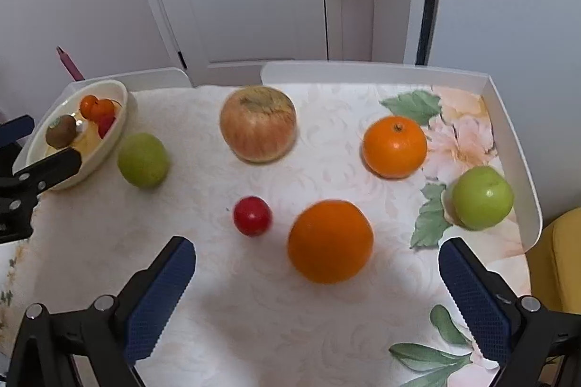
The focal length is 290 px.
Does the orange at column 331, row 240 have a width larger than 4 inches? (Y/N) N
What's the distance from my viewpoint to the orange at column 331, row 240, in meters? 0.171
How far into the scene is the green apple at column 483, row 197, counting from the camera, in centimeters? 18.3
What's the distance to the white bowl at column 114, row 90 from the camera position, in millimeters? 337
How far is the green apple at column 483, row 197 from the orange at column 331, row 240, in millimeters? 115
